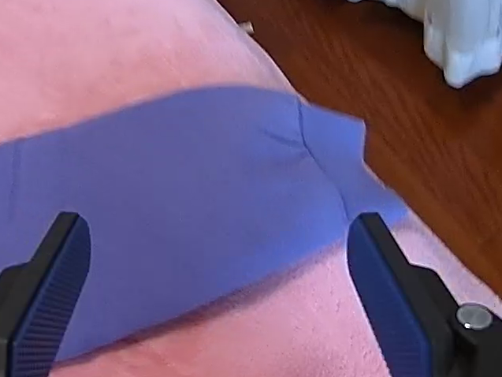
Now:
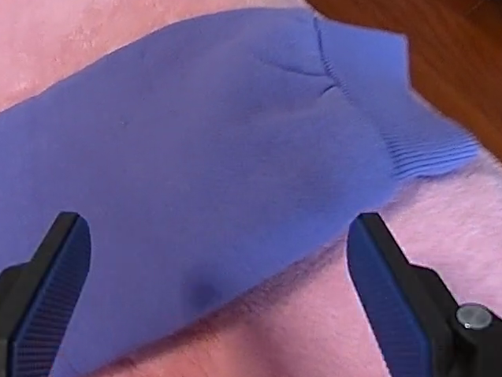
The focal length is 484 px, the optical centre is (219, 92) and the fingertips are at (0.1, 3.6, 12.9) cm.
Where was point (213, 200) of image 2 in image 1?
[209, 225]
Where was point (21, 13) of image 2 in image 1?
[49, 51]
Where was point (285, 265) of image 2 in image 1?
[261, 276]
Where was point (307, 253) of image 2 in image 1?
[277, 269]
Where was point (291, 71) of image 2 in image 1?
[276, 138]
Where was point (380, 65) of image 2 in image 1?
[343, 143]
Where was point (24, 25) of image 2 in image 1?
[51, 62]
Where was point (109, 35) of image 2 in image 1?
[130, 87]
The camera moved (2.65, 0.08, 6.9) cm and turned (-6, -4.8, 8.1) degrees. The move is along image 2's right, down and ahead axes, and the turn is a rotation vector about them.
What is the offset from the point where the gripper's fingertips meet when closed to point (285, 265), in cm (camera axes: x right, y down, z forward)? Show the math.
Match in image 1: (261, 276)
Lens distortion: large, but it mostly cancels out here
Corrected for the turn = (261, 276) rotated by (6, 4.8, -8.1) degrees = (322, 212)
Parallax in y = 212 − 265 = -53 px
Pixels from centre = 212 − 92 = 120 px
Depth = (focal length × move down − pixels from centre × move ahead) ÷ parallax = (484 × 0.08 − 120 × 6.9) ÷ (-53) = (38.72 − 828) ÷ (-53) = -789.28 ÷ (-53) = 14.9 cm
Right of the camera ≈ 2.1 cm
Down from the camera ≈ 5.6 cm
From the fingertips = (right, down, depth) − fingertips = (2.1, 5.6, 14.9) − (0.1, 3.6, 12.9) = (2.0, 2.0, 2.0) cm
Is that point where the fingertips would close? no
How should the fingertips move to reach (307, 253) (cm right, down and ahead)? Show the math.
Match in image 1: (277, 269)
Lens distortion: too large to triangulate
Estimated depth ≈ 15.7 cm
Right of the camera ≈ 3.0 cm
Down from the camera ≈ 5.5 cm
From the fingertips = (right, down, depth) − fingertips = (3.0, 5.5, 15.7) − (0.1, 3.6, 12.9) = (2.9, 1.9, 2.8) cm
Is that point where the fingertips would close? no
